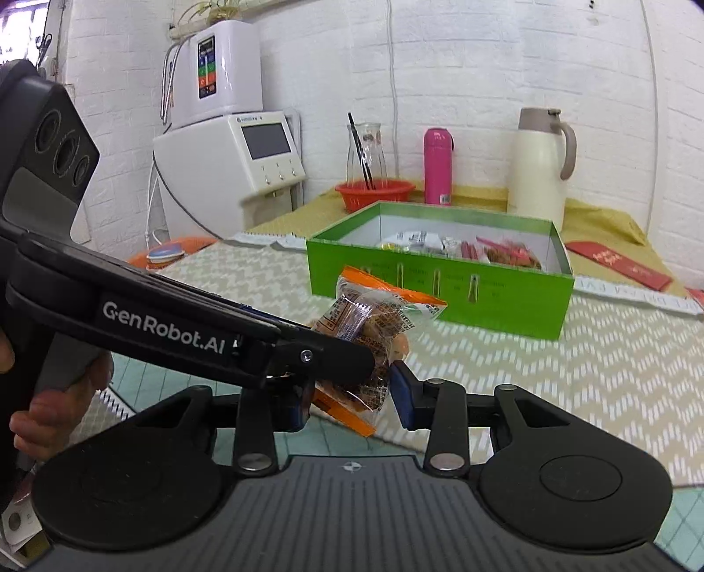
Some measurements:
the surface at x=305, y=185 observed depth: 0.950 meters
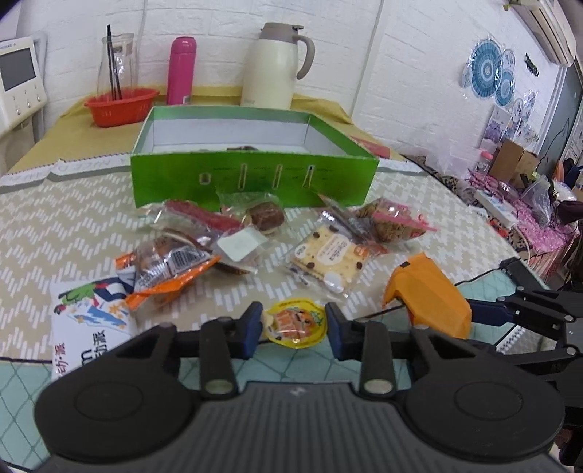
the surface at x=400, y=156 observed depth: 0.610 meters
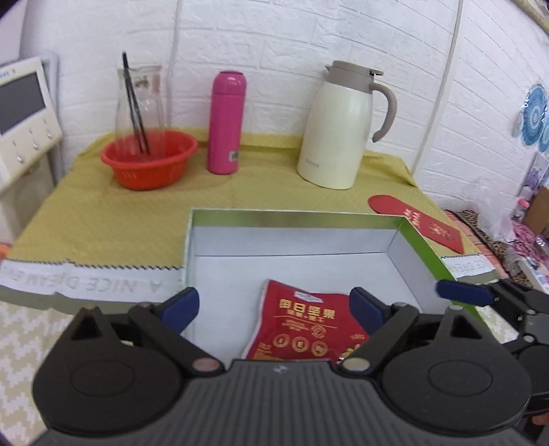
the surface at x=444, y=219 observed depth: 0.513 meters
